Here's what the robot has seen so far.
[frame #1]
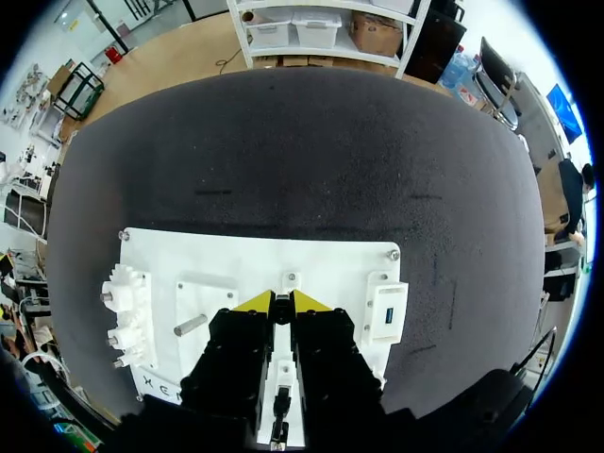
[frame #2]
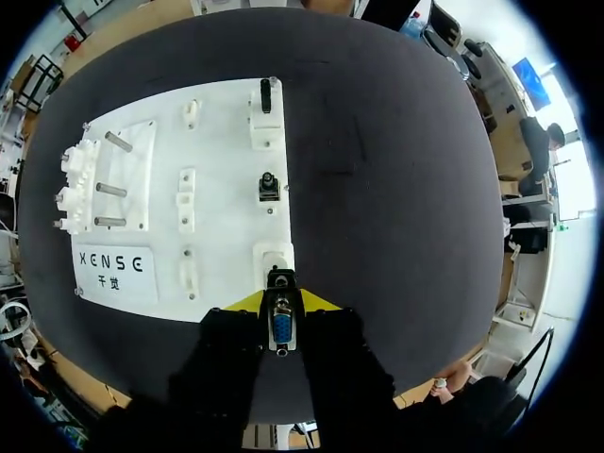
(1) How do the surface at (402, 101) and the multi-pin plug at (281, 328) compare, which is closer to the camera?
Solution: multi-pin plug at (281, 328)
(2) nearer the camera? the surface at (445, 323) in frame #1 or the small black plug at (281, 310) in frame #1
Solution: small black plug at (281, 310) in frame #1
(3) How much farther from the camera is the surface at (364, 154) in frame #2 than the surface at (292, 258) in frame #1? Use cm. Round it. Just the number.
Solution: 4
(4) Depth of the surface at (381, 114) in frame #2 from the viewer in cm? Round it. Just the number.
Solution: 20
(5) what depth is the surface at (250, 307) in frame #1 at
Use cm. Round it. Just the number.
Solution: 8
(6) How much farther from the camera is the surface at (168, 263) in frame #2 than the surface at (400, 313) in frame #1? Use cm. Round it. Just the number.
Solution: 4
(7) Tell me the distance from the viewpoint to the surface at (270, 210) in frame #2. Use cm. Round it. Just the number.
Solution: 17
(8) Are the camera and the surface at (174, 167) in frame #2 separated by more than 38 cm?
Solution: no
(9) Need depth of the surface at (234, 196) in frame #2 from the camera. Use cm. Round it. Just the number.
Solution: 17
